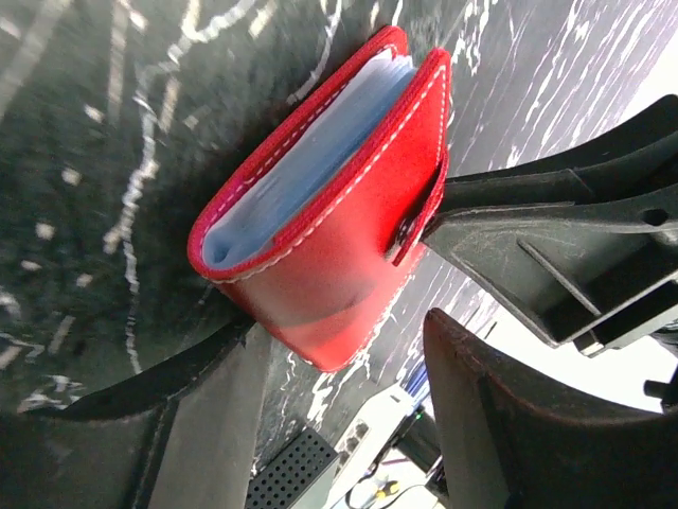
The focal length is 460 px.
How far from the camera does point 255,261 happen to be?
0.310ft

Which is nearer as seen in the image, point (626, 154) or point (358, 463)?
point (626, 154)

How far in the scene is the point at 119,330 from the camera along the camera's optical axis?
10.6 cm

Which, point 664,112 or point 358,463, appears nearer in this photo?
point 664,112

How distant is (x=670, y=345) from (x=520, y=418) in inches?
8.44

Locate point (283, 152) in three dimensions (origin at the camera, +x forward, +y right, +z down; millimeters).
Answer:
(104, -12, -23)

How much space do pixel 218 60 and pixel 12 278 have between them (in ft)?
0.172

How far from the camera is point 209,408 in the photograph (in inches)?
3.33

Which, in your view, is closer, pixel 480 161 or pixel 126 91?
pixel 126 91

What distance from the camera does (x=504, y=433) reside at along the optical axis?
67 mm

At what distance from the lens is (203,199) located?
0.103 metres

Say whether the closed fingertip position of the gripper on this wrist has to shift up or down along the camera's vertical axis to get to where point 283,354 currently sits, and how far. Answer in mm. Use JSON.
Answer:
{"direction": "down", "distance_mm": 21}

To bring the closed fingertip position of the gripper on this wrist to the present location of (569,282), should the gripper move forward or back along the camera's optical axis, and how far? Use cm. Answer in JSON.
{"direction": "forward", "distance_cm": 2.8}

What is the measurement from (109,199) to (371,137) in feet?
0.172

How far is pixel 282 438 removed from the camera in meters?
0.245

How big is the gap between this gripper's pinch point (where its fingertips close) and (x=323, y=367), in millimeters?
28

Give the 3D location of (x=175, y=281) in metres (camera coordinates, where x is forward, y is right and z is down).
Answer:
(0.111, -0.039, 0.007)

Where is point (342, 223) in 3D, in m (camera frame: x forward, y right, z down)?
(0.104, 0.001, -0.007)

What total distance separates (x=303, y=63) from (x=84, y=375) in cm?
8.6

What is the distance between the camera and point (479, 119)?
7.93 inches

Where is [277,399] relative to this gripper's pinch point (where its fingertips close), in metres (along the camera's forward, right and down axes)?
(0.057, -0.030, 0.046)

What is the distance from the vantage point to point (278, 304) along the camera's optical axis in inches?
4.47

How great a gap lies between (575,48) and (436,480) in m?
0.509

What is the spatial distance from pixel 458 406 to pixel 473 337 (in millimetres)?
21

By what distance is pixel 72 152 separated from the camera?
0.074 m

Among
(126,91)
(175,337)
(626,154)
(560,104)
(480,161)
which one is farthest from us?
(560,104)

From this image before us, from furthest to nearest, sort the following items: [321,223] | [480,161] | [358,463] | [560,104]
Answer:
[358,463]
[560,104]
[480,161]
[321,223]
